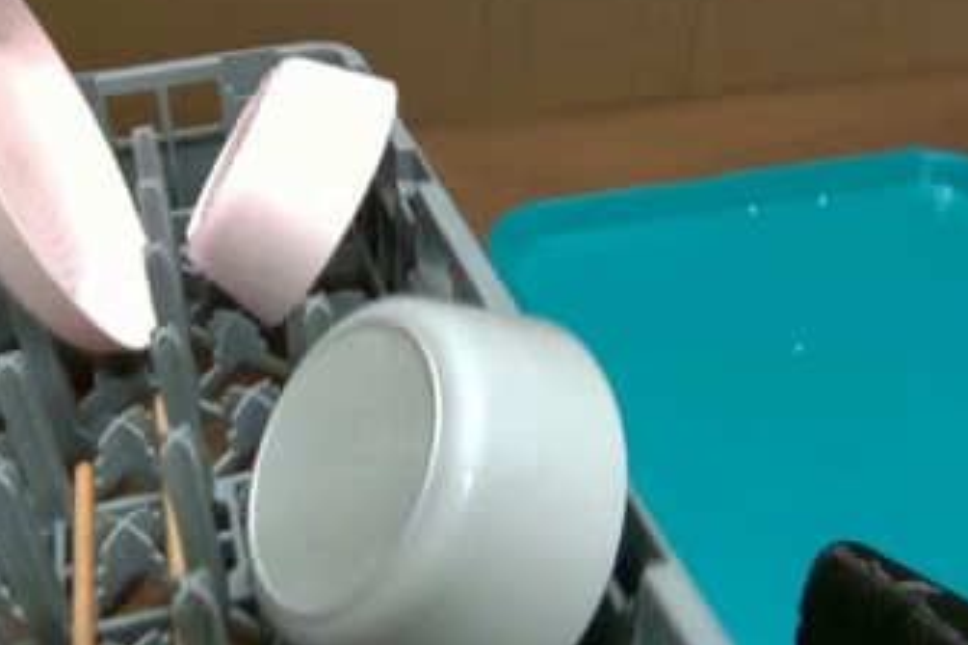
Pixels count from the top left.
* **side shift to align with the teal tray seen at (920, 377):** 9.5 in right.
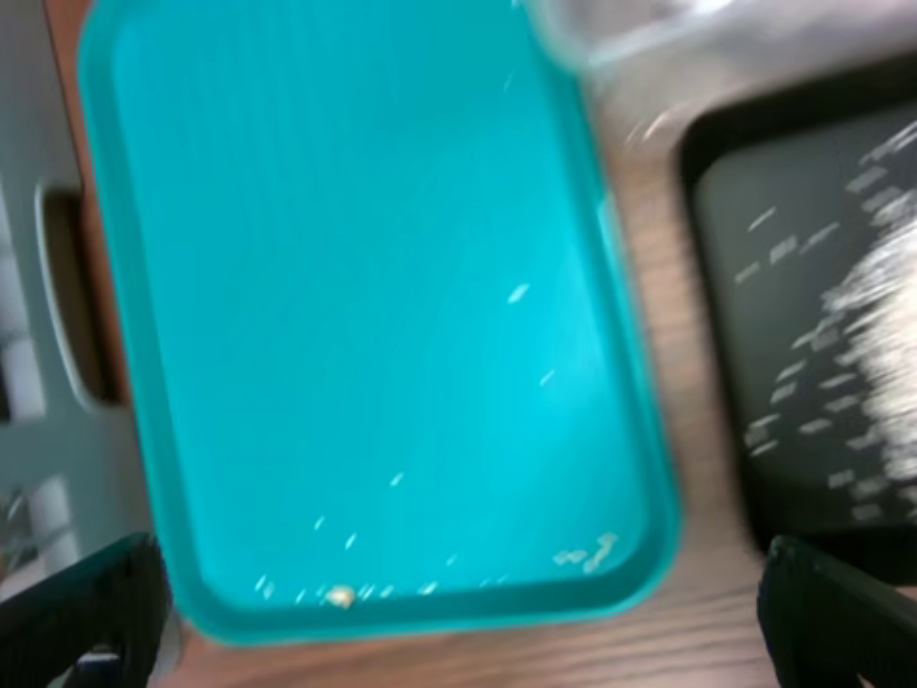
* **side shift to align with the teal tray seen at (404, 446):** 1.2 in left.
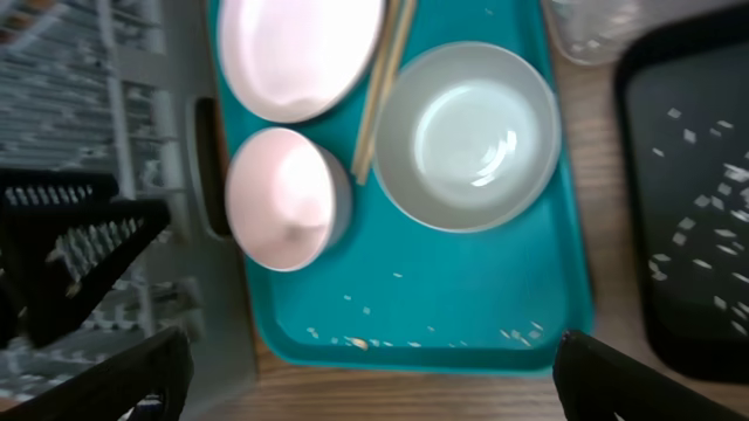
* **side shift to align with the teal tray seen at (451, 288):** 2.4 in right.
